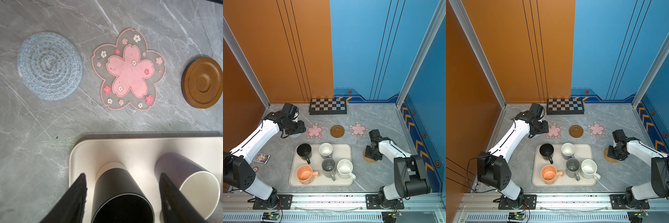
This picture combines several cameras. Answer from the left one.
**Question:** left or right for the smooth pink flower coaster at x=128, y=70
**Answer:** It's right for the smooth pink flower coaster at x=128, y=70.

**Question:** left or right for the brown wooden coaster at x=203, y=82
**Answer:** It's right for the brown wooden coaster at x=203, y=82.

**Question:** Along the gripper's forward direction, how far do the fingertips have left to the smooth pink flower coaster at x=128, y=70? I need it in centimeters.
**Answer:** 20.0 cm more.

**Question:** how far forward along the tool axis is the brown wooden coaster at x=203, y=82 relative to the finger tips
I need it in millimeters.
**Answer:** Something like 225 mm.

